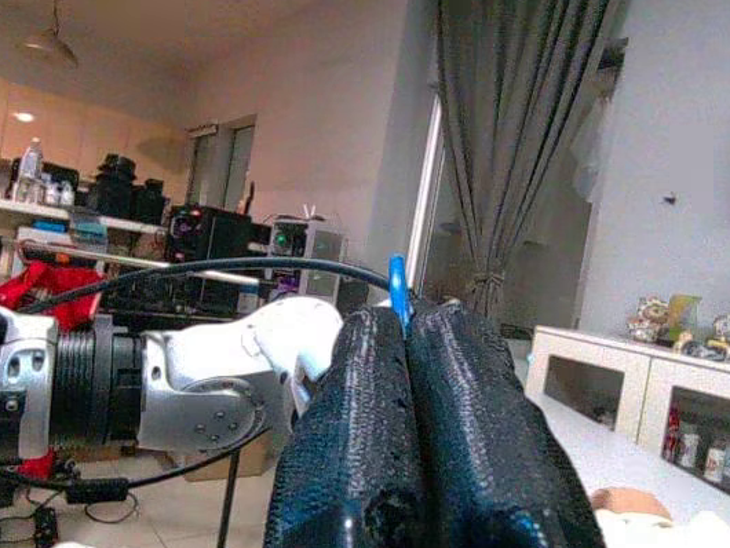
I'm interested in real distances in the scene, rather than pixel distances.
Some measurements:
The estimated distance from the spot at (675,383) to the spot at (409,397) is 139 cm.
Straight-line distance, the spot at (471,315) to the spot at (207,336): 24 cm.
In this image, the depth of the spot at (35,322) is roughly 26 cm.
By my estimate, the spot at (33,433) is 25 cm from the camera.
